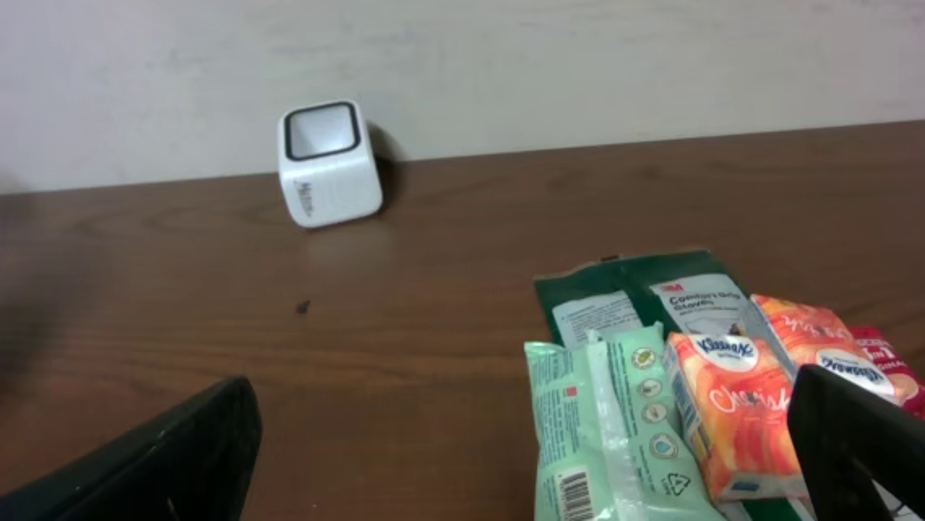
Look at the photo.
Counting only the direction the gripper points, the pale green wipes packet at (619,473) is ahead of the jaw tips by 9.5 cm.
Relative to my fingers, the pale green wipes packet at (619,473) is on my right.
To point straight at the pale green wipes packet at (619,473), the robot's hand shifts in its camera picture down.
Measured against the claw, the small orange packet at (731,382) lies right.
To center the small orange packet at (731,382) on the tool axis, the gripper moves 10.1 cm right and 9.7 cm down.
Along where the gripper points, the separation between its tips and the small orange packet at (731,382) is 12.3 cm.
